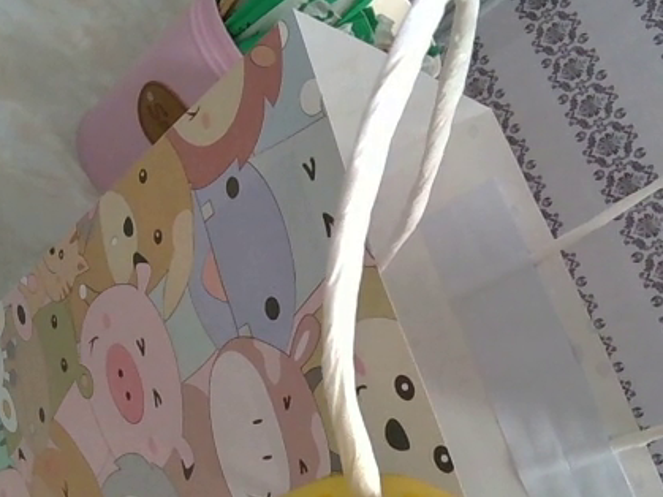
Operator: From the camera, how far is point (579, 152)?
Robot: 32.2 in
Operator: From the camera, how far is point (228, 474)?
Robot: 6.6 in
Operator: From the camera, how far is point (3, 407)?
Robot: 10.6 in
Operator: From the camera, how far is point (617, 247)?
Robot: 30.5 in
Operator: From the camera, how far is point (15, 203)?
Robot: 15.2 in
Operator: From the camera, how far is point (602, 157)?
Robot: 31.5 in
